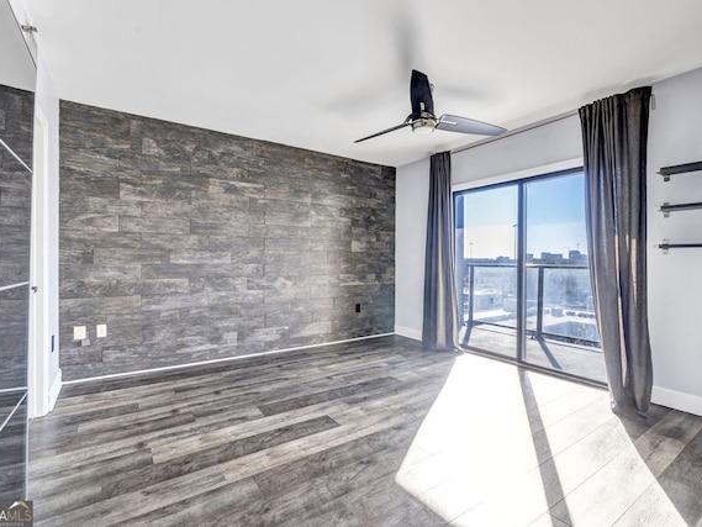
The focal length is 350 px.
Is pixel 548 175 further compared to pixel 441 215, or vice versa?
pixel 441 215

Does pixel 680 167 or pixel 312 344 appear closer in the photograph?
pixel 680 167

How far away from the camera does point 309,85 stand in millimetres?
2847

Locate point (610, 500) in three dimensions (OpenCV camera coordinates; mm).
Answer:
(1259, 1152, 1709)

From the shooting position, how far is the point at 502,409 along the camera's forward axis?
2734mm

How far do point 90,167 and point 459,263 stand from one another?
411 cm

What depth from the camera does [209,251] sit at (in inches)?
148

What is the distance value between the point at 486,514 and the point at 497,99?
3034 mm

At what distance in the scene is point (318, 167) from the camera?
14.9 feet

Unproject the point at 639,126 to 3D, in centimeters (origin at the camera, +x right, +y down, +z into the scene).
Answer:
(224, -106, 273)

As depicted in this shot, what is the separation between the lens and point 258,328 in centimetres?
408

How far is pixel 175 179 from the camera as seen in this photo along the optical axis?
3.58 meters

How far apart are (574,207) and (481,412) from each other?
221 cm

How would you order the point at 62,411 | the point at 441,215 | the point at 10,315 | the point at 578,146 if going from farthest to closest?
the point at 441,215, the point at 578,146, the point at 62,411, the point at 10,315

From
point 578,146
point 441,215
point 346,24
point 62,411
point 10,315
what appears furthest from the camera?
point 441,215

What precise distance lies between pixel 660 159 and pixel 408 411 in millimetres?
2797

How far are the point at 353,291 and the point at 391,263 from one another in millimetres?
819

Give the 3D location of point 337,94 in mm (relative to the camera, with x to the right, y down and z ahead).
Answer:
(-116, -1440, 2988)

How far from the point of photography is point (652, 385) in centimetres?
269

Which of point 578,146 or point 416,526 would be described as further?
point 578,146

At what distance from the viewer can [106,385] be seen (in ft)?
10.1

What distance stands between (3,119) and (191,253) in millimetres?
2396

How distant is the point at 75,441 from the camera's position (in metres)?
2.16
